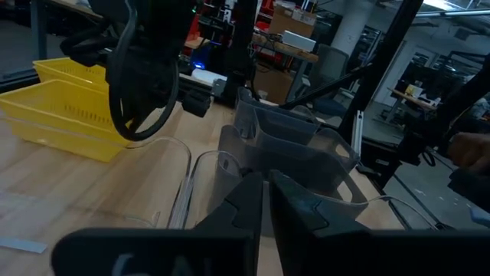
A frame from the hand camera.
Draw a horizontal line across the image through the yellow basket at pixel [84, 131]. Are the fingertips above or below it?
below
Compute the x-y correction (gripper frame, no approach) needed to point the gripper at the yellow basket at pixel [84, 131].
left: 21.9 cm and down: 4.1 cm
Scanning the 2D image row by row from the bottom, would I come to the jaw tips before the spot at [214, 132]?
yes
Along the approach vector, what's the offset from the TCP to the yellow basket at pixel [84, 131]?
20.2 cm
